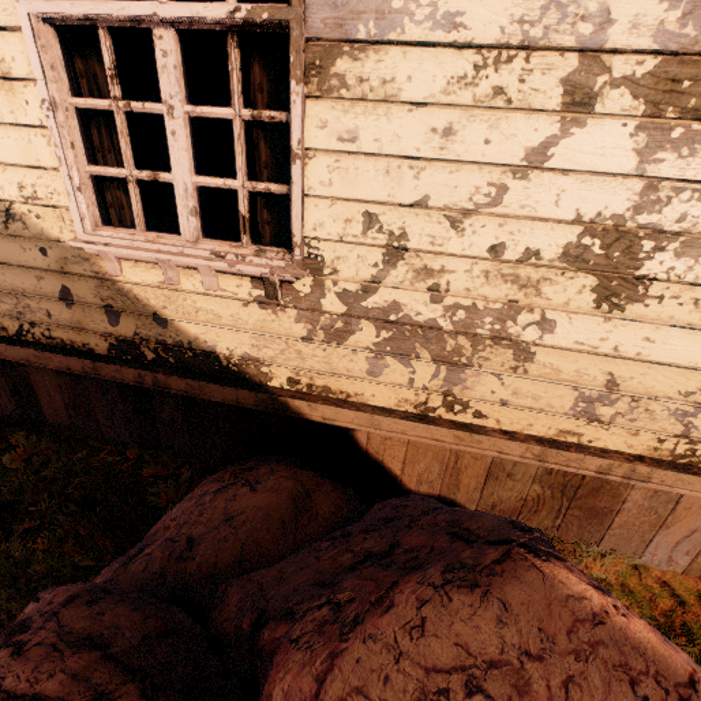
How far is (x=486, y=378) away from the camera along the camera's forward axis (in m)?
2.54

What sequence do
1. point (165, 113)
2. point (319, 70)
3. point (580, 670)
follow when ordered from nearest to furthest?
point (580, 670)
point (319, 70)
point (165, 113)

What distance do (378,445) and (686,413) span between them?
1.78 m

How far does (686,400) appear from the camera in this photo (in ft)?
7.66

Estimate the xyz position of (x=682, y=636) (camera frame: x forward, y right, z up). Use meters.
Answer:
(2.72, 2.04, -1.76)

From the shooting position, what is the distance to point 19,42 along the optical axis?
216cm

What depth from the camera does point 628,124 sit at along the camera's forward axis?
72.0 inches

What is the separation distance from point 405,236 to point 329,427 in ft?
4.94

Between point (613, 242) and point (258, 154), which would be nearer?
point (613, 242)

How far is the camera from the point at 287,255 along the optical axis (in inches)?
95.3

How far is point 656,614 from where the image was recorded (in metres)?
2.84

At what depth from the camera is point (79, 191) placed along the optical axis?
8.16ft

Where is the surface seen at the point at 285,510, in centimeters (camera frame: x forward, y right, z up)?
(222, -34, -83)

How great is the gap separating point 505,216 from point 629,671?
5.71 ft

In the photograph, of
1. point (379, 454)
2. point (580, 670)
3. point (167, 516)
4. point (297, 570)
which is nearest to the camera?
point (580, 670)

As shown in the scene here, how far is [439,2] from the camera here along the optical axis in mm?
1753

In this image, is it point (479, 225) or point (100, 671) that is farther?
point (479, 225)

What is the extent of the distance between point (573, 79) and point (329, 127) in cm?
102

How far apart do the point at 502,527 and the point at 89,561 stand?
276 cm

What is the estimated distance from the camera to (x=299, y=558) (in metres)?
1.70

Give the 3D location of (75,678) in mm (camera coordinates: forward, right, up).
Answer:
(1091, -711, -849)

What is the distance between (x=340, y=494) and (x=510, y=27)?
2.24 meters
